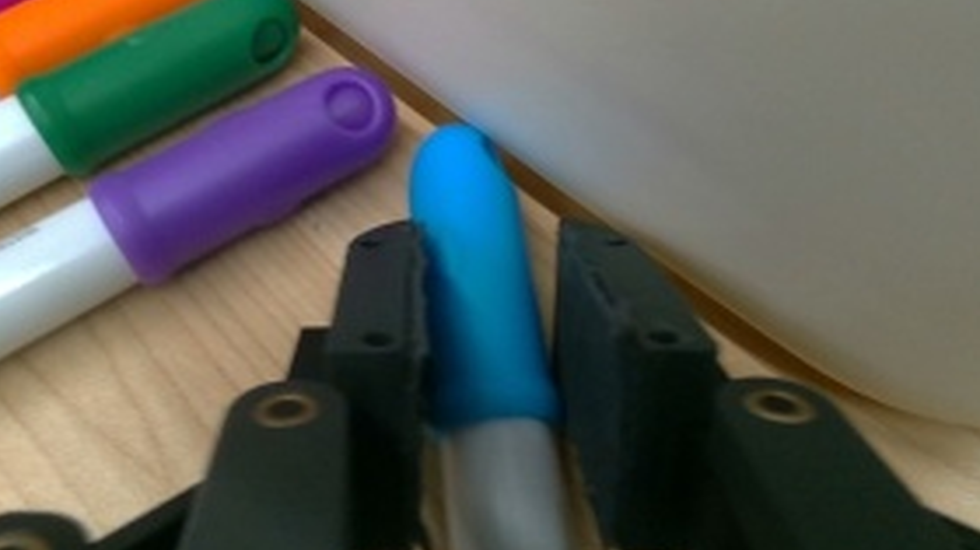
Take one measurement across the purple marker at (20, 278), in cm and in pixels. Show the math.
Actual span ≈ 1.4 cm
Endpoints: (1, 242), (48, 332)
Span in pixels = sqrt((48 - 1)^2 + (332 - 242)^2) = 102 px
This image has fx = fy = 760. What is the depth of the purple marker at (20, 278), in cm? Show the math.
Distance = focal length * actual span / span in pixels = 760 * 1.4 / 102 = 10.4 cm
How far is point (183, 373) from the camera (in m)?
0.110
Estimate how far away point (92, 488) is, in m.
0.102
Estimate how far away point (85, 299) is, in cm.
10.8
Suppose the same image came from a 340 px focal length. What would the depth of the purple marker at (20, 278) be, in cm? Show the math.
Distance = focal length * actual span / span in pixels = 340 * 1.4 / 102 = 4.7 cm
